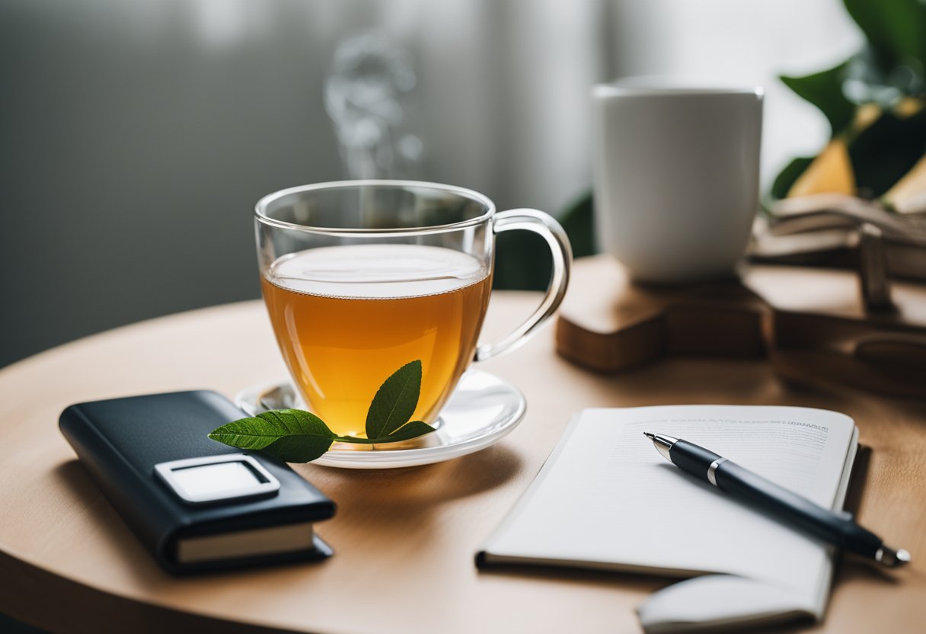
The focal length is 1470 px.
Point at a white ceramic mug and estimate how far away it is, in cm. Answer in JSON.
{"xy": [675, 176], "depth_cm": 72.7}
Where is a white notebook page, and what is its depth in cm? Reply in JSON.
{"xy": [676, 505], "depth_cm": 51.1}
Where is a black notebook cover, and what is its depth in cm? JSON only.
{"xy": [171, 438], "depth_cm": 54.1}
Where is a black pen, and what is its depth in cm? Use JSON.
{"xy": [777, 501], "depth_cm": 49.7}
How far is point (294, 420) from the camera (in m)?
0.539
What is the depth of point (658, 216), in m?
0.740
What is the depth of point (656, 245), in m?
0.746
